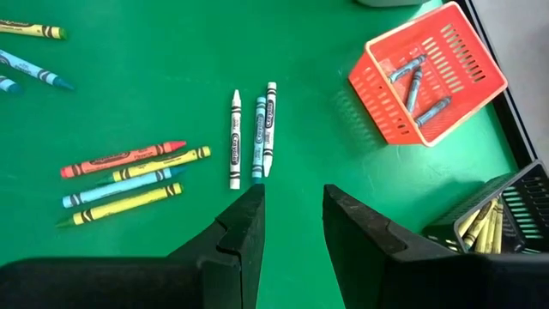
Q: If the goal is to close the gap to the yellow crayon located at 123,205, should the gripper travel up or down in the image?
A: down
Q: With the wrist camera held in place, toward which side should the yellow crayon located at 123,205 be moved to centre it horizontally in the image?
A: right
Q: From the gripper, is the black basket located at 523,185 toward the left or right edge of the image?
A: right
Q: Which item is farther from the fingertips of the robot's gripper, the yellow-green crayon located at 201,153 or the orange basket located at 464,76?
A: the orange basket
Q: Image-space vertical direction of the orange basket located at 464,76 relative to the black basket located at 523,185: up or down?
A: up
